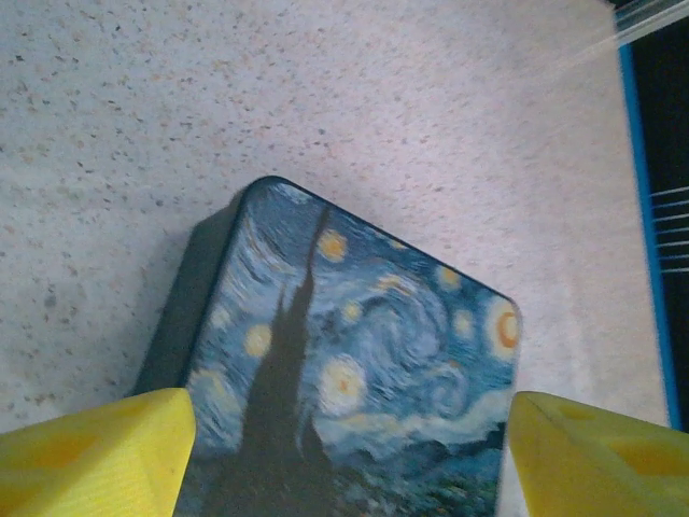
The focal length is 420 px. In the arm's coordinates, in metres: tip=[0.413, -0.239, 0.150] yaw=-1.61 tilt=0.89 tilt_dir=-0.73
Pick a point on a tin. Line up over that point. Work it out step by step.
Tin: pixel (355, 357)
Spot straight below the gripper: (240, 383)
Offset right in the picture ≈ 0.048 m
Offset up in the picture ≈ 0.008 m
Picture right, in the arm's axes = (cos(yaw), sin(yaw)) = (cos(-1.61), sin(-1.61)) = (-0.039, -0.999)
Picture up, in the arm's axes = (-sin(yaw), cos(yaw)) = (0.999, -0.039)
Move = offset right × picture right + offset up × picture up = 0.048 × (-0.039, -0.999) + 0.008 × (0.999, -0.039) = (0.006, -0.048) m
Goal = tip + move = (0.413, -0.239) + (0.006, -0.048) = (0.419, -0.287) m
Distance to move = √(0.006² + (-0.048)²) = 0.048 m
Lined up already (within 0.02 m)? 0.048 ≥ 0.02, so no
